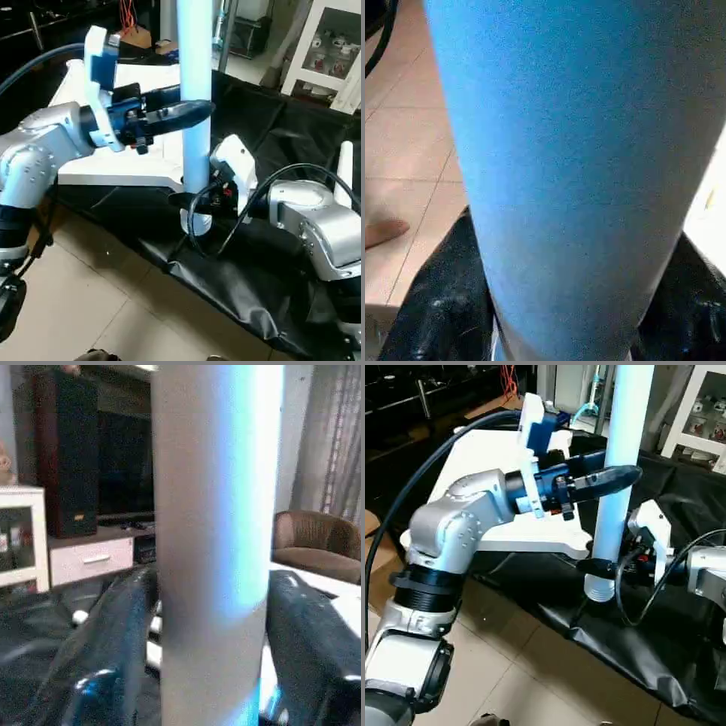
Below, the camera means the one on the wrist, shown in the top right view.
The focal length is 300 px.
Q: From this vantage point, how far off is the spot at (548,324)?
a) 68 mm
b) 44 mm
c) 29 mm
d) 19 mm
A: a)
Q: Has the tube @ (580,150) got more than 62 mm of space between it and the camera?
a) Yes
b) No
A: b)
Q: The spot at (595,288) — depth?
a) 27 mm
b) 61 mm
c) 40 mm
d) 18 mm
A: b)
